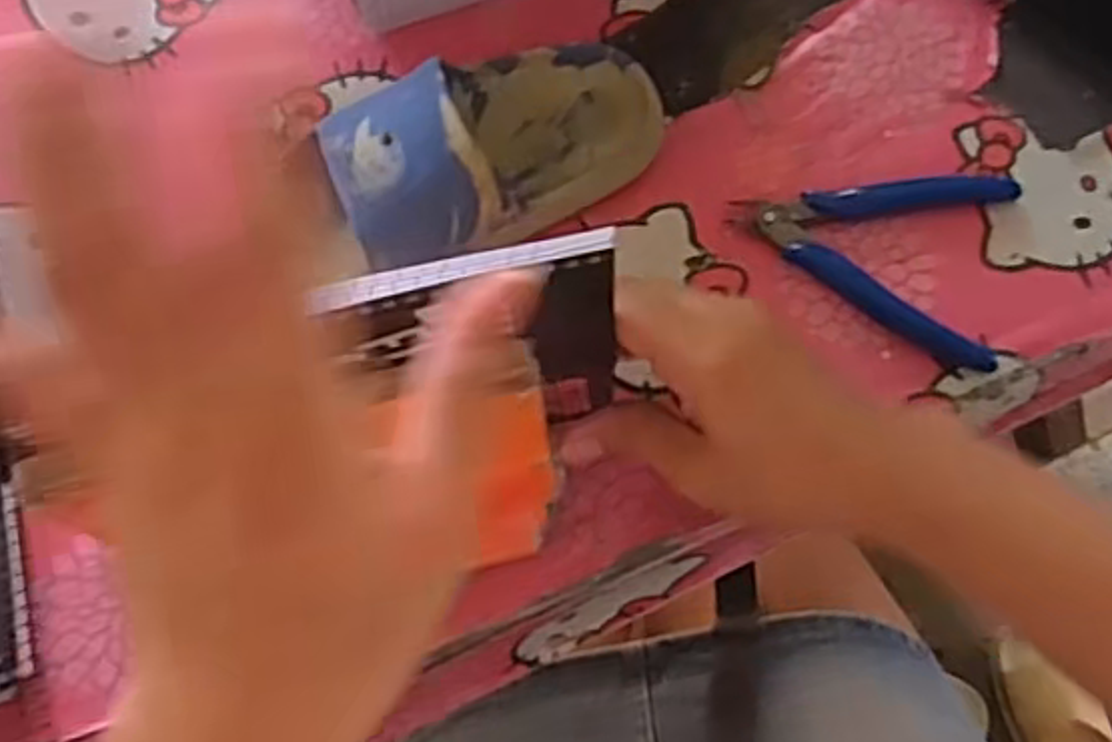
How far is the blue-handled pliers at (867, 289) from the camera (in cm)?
47.6
